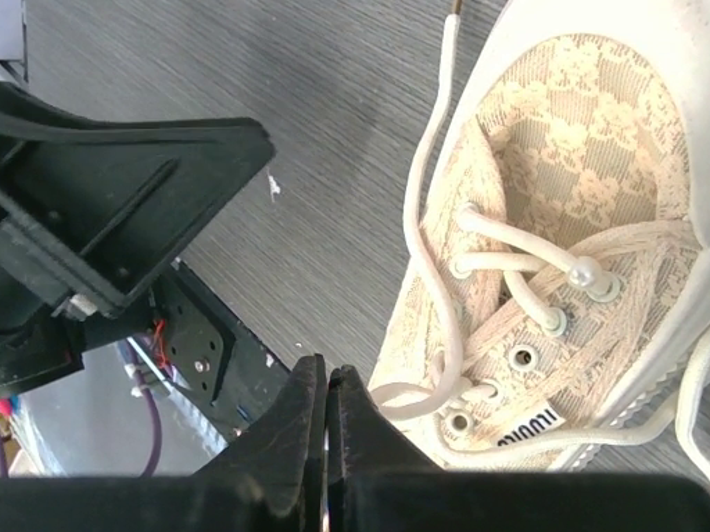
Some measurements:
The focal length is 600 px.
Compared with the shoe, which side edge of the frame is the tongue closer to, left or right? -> left
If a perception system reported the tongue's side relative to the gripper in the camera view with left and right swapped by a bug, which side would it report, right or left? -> left
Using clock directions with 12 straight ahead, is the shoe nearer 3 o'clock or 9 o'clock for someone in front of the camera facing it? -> 9 o'clock
